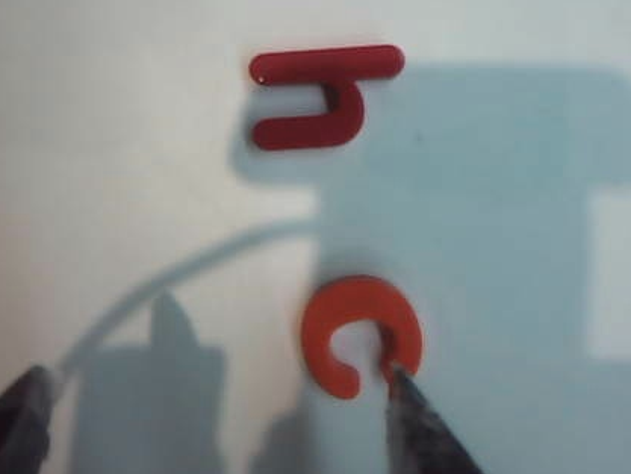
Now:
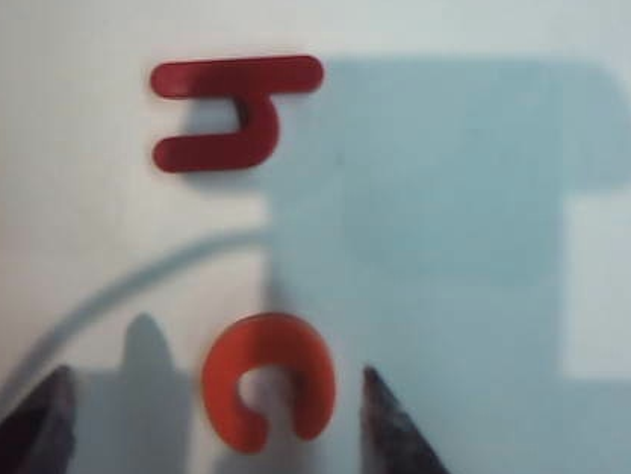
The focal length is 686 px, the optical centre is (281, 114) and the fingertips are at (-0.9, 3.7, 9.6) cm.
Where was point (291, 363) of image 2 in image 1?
[381, 319]
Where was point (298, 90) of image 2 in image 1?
[381, 76]
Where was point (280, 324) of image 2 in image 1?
[369, 284]
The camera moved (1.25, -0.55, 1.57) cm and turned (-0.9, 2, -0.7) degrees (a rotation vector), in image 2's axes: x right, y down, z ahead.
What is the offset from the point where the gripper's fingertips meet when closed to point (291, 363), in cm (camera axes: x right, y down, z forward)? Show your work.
In image 1: (381, 319)
Lens distortion: small
With the camera's turn undone = (381, 319) rotated by (0.9, -2, 0.7) degrees = (354, 307)
Parallax in x = 354 - 291 = 63 px
Pixels from centre = 354 - 281 = 73 px
Depth = (focal length · move right - pixels from centre · move ahead) / parallax = (686 · 1.25 - 73 · 1.57) / 63 = (857.5 - 114.61) / 63 = 742.89 / 63 = 11.8 cm
Right of the camera = (x - centre x) · depth / focal length = (291 - 281) · 11.8 / 686 = 0.2 cm
Down from the camera = (y - centre y) · depth / focal length = (363 - 114) · 11.8 / 686 = 4.3 cm
Offset = (right, down, depth) - fingertips = (0.2, 4.3, 11.8) - (-0.9, 3.7, 9.6) = (1.1, 0.6, 2.2) cm
Between the fingers? no
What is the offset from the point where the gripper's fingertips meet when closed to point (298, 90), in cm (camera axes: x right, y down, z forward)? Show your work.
In image 1: (381, 76)
Lens distortion: small
With the camera's turn undone = (381, 76) rotated by (0.9, -2, 0.7) degrees = (357, 66)
Parallax in x = 357 - 298 = 59 px
Pixels from centre = 357 - 281 = 76 px
Depth = (focal length · move right - pixels from centre · move ahead) / parallax = (686 · 1.25 - 76 · 1.57) / 59 = (857.5 - 119.32) / 59 = 738.18 / 59 = 12.5 cm
Right of the camera = (x - centre x) · depth / focal length = (298 - 281) · 12.5 / 686 = 0.3 cm
Down from the camera = (y - centre y) · depth / focal length = (90 - 114) · 12.5 / 686 = -0.4 cm
Offset = (right, down, depth) - fingertips = (0.3, -0.4, 12.5) - (-0.9, 3.7, 9.6) = (1.2, -4.1, 2.9) cm
Between the fingers? no
